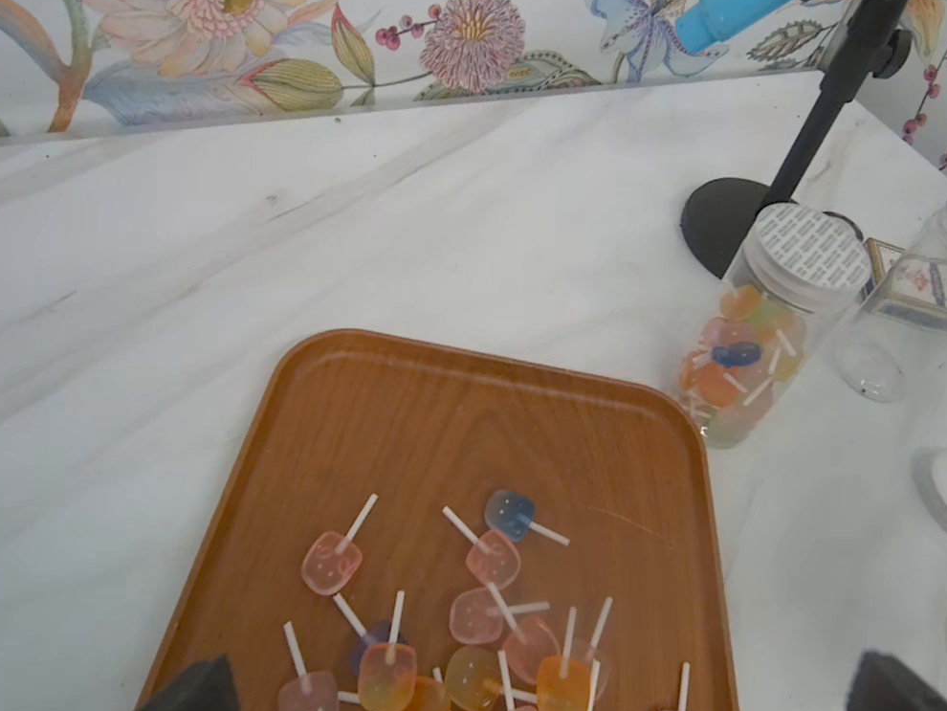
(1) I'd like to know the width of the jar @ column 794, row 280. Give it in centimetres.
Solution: 4.7 centimetres.
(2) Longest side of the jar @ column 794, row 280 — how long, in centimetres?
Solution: 12.3 centimetres.
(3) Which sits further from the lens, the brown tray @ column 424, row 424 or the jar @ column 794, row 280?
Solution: The brown tray.
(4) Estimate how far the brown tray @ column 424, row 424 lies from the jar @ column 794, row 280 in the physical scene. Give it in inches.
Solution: 7.2 inches.
